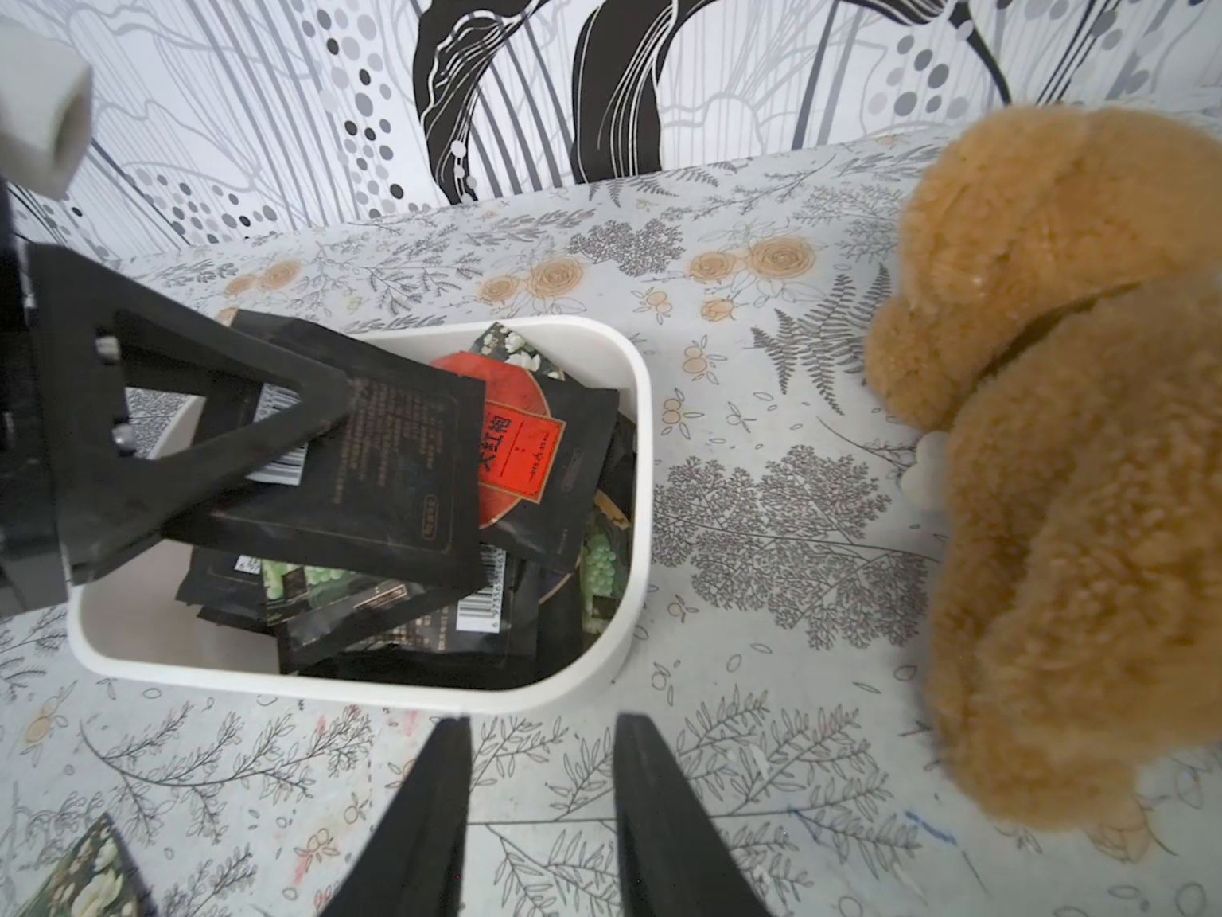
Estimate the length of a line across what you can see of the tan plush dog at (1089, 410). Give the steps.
Actual span ≈ 20.6 cm
Endpoints: (1089, 112), (1089, 823)
Span in pixels = 823 − 112 = 711 px
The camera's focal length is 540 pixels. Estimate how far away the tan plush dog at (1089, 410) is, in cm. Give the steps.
Distance from the camera = focal length × actual span ÷ span in pixels = 540 × 20.6 ÷ 711 = 15.6 cm
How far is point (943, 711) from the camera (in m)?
0.171
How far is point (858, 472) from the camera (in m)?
0.246
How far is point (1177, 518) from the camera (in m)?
0.108
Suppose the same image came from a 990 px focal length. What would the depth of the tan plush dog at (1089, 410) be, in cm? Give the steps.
Distance from the camera = focal length × actual span ÷ span in pixels = 990 × 20.6 ÷ 711 = 28.7 cm
